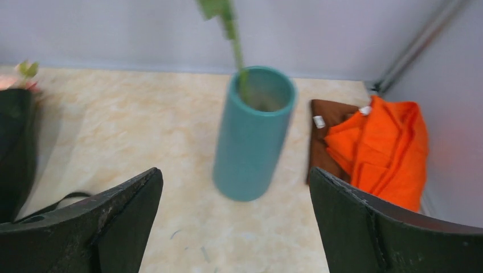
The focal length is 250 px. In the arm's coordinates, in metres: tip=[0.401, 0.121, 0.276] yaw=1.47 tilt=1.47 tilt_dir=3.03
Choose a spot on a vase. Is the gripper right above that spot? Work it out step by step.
Vase: pixel (254, 125)
Going straight down, the gripper lands at: (219, 251)
Error right in the picture ≈ 0.024 m
Error up in the picture ≈ 0.083 m
Picture right, in the arm's axes = (cos(yaw), sin(yaw)) = (cos(1.47), sin(1.47)) = (0.101, 0.995)
Picture up, in the arm's axes = (-sin(yaw), cos(yaw)) = (-0.995, 0.101)
Move = error right × picture right + error up × picture up = 0.024 × (0.101, 0.995) + 0.083 × (-0.995, 0.101) = (-0.080, 0.032) m
Goal = tip + move = (0.401, 0.121) + (-0.080, 0.032) = (0.321, 0.153) m
Length of the move = √((-0.080)² + 0.032²) = 0.086 m
Lined up (within 0.02 m)? 0.086 ≥ 0.02, so no
